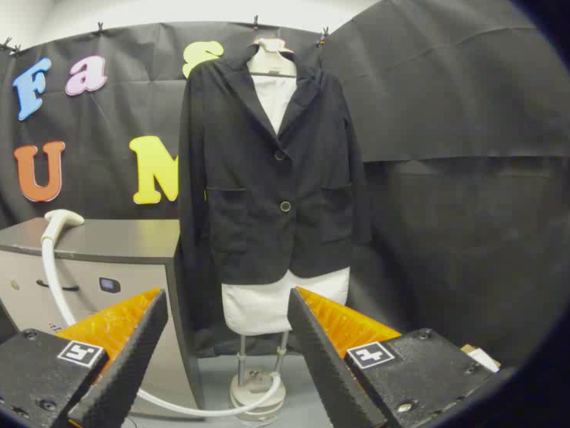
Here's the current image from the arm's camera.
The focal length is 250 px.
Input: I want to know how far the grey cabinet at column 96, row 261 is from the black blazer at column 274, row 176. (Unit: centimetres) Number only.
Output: 42.0
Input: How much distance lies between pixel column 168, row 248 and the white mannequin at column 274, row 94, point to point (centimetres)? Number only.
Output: 46.1
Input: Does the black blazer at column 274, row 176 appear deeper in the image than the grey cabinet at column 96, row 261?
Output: yep
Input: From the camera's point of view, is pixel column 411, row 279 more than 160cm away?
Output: nope
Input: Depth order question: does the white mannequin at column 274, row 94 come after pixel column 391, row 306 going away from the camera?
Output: nope
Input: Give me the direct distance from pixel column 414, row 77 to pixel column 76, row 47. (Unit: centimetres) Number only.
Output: 144.9
